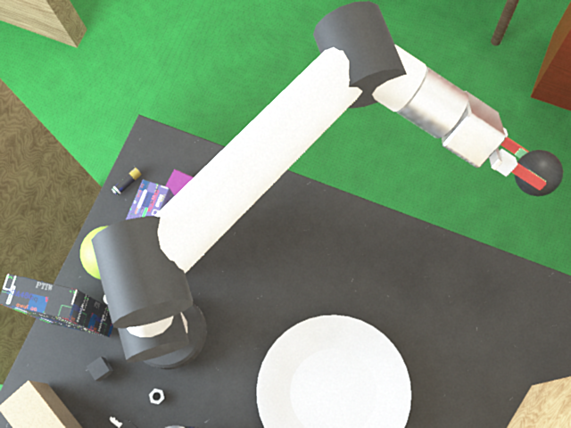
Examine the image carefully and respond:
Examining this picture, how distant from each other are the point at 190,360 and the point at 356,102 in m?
0.452

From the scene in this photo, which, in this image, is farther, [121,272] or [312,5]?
[312,5]

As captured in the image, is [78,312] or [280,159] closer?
[280,159]

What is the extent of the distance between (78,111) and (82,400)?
1166 mm

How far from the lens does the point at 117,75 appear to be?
208.7 cm

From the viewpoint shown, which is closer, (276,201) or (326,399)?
(326,399)

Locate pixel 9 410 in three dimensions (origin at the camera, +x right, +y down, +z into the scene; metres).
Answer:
(-0.373, 0.266, 1.008)

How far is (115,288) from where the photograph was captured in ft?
2.366

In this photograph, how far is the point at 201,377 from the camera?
1.076 metres

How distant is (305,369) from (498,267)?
31.9 centimetres

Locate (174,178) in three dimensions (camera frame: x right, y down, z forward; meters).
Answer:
(-0.167, -0.053, 1.124)

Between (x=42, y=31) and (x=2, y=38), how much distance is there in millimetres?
133

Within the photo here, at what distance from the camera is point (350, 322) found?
1.065 m

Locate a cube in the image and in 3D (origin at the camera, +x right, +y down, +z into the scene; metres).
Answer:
(100, 368), at (-0.264, 0.221, 1.063)

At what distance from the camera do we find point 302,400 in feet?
3.459

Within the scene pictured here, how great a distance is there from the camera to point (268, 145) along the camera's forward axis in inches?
30.71

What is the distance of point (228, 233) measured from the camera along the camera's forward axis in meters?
1.134

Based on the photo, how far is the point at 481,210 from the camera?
1.916 m

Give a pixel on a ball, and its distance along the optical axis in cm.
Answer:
(542, 169), 88.0 cm
